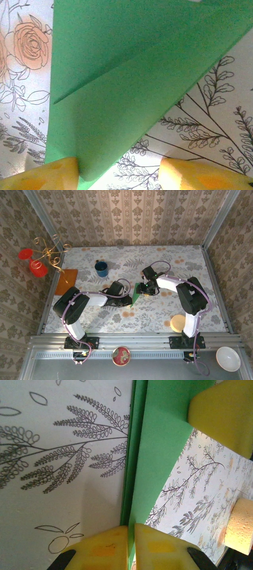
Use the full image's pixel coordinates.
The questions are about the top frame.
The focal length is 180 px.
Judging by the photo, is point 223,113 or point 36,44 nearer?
point 223,113

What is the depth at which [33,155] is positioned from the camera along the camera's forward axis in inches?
5.13

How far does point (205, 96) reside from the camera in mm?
74

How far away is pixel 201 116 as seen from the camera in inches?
3.01

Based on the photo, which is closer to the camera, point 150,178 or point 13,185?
point 13,185

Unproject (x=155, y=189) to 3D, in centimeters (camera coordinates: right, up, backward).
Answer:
(1.6, -5.1, -9.7)

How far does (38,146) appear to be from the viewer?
124 mm

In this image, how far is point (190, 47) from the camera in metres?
0.07

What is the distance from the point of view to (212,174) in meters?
0.07

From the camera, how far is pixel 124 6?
7.2cm

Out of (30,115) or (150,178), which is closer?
(150,178)

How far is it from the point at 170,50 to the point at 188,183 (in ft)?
0.16

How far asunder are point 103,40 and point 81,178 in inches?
3.20

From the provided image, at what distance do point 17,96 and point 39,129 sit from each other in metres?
0.03

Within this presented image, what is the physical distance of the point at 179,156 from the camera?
86 millimetres

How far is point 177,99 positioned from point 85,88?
45 millimetres

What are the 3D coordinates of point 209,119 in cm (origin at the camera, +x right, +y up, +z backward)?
(3.5, -1.0, -7.6)
